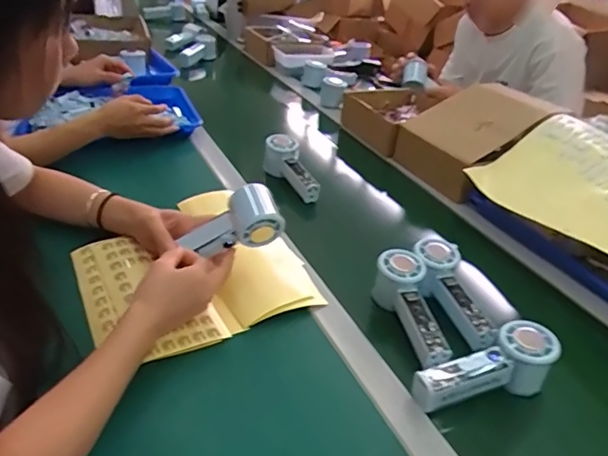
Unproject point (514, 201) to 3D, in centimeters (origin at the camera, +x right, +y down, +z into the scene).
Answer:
(30.7, -3.9, 74.0)

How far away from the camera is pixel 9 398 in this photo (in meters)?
0.48

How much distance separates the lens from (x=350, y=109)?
3.524 feet

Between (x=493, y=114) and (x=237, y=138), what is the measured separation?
0.99 meters

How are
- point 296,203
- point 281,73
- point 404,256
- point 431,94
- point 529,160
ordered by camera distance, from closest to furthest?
1. point 404,256
2. point 529,160
3. point 296,203
4. point 431,94
5. point 281,73

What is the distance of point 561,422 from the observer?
69.8cm

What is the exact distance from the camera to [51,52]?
397mm

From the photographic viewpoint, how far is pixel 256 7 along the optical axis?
163.7 centimetres

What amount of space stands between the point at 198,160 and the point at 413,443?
0.73 meters

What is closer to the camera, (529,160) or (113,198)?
(113,198)

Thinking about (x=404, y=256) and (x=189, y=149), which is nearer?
(x=404, y=256)

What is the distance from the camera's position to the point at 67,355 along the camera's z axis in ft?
1.71

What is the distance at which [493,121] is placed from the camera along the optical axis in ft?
2.95

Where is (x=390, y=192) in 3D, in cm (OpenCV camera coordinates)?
(17.5, -7.2, 102.6)

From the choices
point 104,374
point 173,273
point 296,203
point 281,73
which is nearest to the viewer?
point 104,374

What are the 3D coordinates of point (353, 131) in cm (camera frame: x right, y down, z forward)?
(10.4, -20.4, 107.0)

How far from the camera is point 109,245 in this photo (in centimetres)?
65.2

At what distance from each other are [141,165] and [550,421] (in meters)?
0.81

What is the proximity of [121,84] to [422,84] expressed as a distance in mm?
684

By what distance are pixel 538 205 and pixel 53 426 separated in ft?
2.12

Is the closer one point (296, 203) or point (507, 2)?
point (296, 203)

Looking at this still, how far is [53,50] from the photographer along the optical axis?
0.40 m

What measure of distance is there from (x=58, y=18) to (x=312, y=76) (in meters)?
0.98
